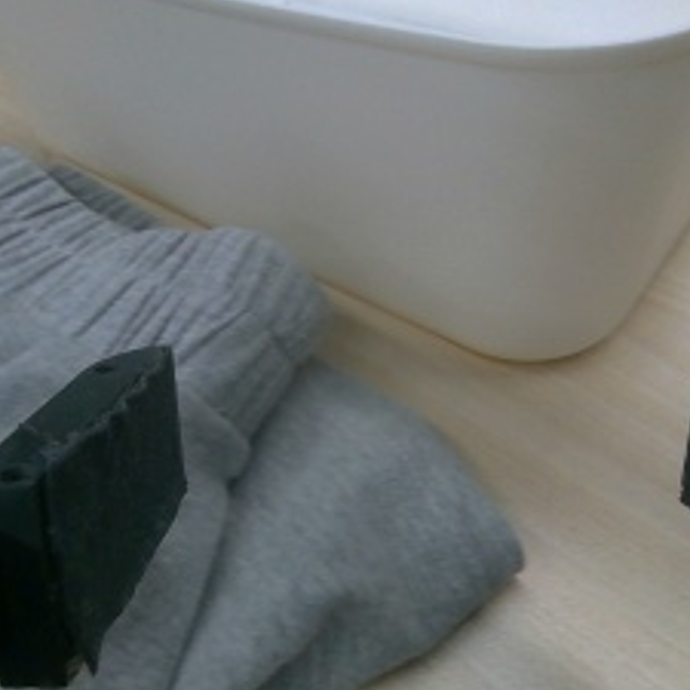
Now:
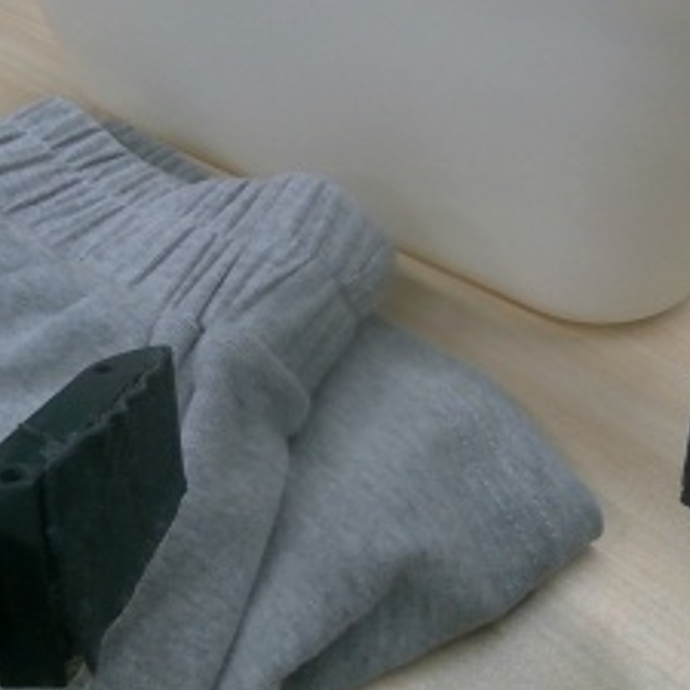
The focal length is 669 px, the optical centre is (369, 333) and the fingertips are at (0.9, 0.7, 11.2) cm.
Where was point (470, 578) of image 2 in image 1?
[397, 615]
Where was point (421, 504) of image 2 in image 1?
[349, 546]
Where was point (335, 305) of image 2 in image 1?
[270, 354]
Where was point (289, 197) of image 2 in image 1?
[224, 252]
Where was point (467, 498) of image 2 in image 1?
[395, 538]
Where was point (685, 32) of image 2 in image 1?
[580, 103]
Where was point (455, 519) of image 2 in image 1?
[382, 560]
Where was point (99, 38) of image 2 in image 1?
[47, 85]
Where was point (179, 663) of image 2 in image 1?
out of view
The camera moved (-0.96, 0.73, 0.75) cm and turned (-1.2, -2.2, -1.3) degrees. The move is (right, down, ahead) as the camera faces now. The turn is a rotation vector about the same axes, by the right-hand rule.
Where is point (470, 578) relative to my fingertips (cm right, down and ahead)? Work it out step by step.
Same point in image 1: (397, 615)
Lens distortion: small
Corrected for the turn = (397, 615) rotated by (1.2, 2.2, 1.3) degrees = (416, 600)
Parallax in x = 416 - 470 = -54 px
Pixels from centre = 416 - 369 = 47 px
Depth = (focal length * move right - pixels from centre * move ahead) / parallax = (669 * (-0.96) - 47 * 0.75) / (-54) = (-642.24 - 35.25) / (-54) = -677.49 / (-54) = 12.5 cm
Right of the camera = (x - centre x) * depth / focal length = (470 - 369) * 12.5 / 669 = 1.9 cm
Down from the camera = (y - centre y) * depth / focal length = (578 - 333) * 12.5 / 669 = 4.6 cm
Offset = (right, down, depth) - fingertips = (1.9, 4.6, 12.5) - (0.9, 0.7, 11.2) = (1.0, 3.9, 1.3) cm
Between the fingers? no
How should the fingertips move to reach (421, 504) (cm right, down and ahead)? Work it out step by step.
Same point in image 1: (349, 546)
Lens distortion: small
Corrected for the turn = (349, 546) rotated by (1.2, 2.2, 1.3) degrees = (370, 530)
Parallax in x = 370 - 421 = -51 px
Pixels from centre = 370 - 369 = 1 px
Depth = (focal length * move right - pixels from centre * move ahead) / parallax = (669 * (-0.96) - 1 * 0.75) / (-51) = (-642.24 - 0.75) / (-51) = -642.99 / (-51) = 12.6 cm
Right of the camera = (x - centre x) * depth / focal length = (421 - 369) * 12.6 / 669 = 1.0 cm
Down from the camera = (y - centre y) * depth / focal length = (504 - 333) * 12.6 / 669 = 3.2 cm
Offset = (right, down, depth) - fingertips = (1.0, 3.2, 12.6) - (0.9, 0.7, 11.2) = (0.1, 2.5, 1.4) cm
Between the fingers? no
